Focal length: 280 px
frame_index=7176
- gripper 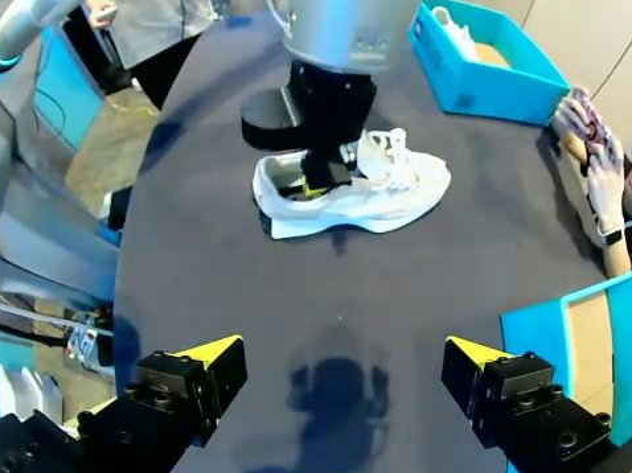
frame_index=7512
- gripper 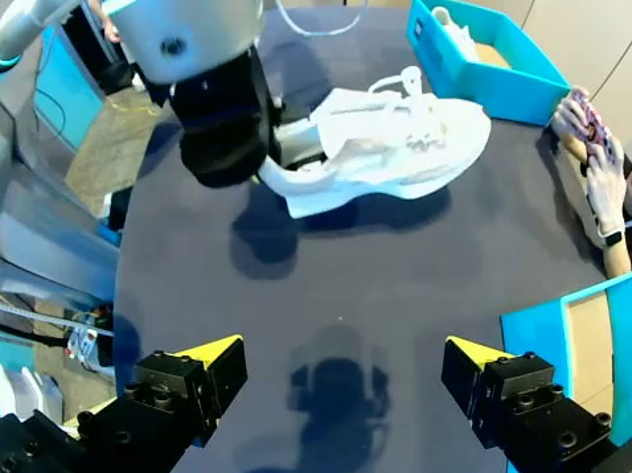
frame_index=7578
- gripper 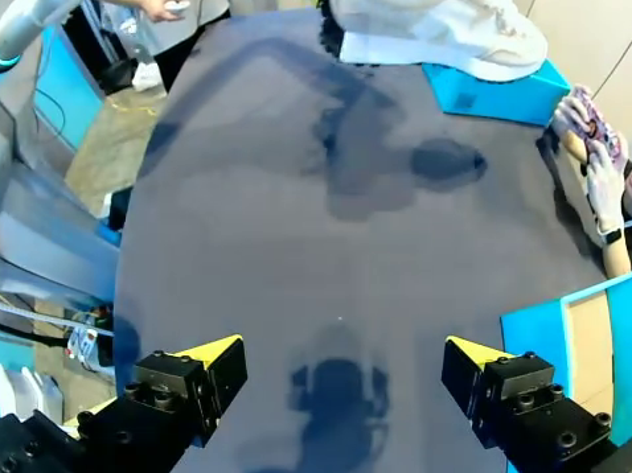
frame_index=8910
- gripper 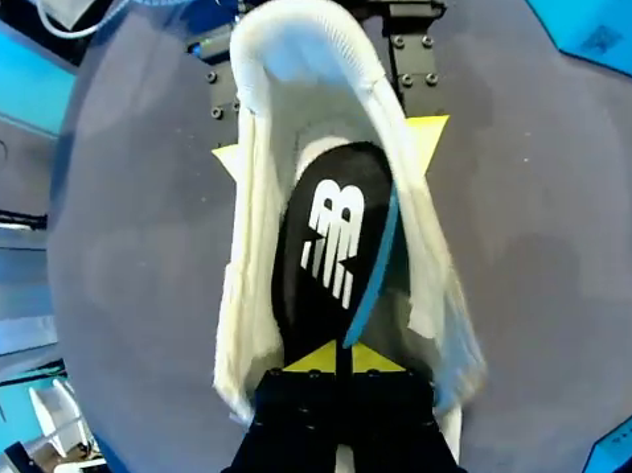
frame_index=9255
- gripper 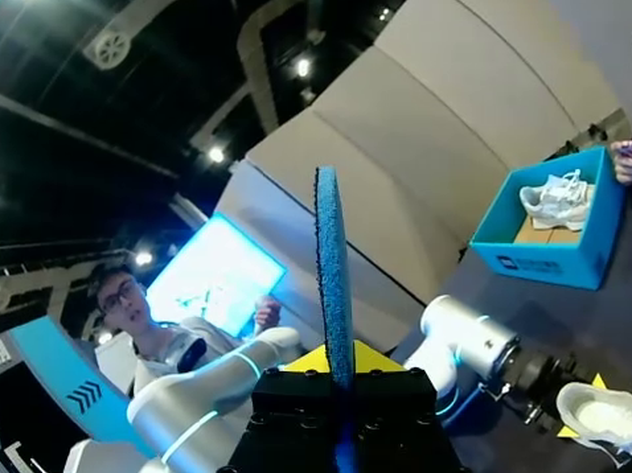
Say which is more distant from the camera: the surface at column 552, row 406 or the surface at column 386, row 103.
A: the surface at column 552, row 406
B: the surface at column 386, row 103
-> B
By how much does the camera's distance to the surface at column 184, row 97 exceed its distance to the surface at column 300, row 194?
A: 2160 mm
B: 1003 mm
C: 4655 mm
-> A
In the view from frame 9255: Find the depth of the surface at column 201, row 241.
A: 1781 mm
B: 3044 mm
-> A
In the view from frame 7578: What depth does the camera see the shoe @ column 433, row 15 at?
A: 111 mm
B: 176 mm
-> B
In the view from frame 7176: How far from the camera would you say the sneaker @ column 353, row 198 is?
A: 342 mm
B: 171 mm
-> A
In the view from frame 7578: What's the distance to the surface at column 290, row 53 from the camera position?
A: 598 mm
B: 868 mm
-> A
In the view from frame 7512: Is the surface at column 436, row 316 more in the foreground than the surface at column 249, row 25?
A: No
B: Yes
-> A
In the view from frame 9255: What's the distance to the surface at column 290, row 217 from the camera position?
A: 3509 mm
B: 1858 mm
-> B
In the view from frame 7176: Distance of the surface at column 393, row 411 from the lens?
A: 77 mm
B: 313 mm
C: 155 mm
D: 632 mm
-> B
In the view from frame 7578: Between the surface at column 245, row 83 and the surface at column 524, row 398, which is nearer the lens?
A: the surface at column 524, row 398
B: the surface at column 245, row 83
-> A
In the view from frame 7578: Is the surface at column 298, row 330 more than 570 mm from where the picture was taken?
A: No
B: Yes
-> A
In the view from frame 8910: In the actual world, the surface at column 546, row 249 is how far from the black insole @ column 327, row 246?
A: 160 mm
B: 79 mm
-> A
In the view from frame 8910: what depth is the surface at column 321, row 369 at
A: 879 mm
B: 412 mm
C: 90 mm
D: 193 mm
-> C
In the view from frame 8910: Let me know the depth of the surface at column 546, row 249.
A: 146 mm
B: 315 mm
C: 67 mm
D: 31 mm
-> A
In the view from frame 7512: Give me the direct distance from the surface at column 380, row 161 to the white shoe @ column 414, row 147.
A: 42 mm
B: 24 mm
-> A
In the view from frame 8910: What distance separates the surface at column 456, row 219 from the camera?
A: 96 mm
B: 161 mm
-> B
